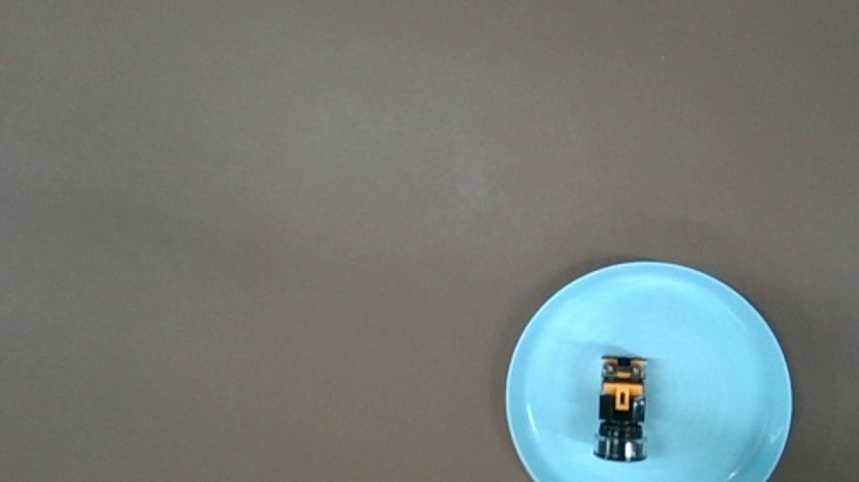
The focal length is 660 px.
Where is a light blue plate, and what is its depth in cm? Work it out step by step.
Location: (718, 389)
Endpoints: (512, 434), (784, 362)
Apparent size = √((784 - 512)² + (434 - 362)²) = 281 px
Actual size ≈ 18.4 cm
Distance = focal length × actual size / apparent size = 660 × 18.4 / 281 = 43.2 cm
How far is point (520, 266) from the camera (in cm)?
45.9
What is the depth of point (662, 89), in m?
0.437
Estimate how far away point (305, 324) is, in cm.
48.6
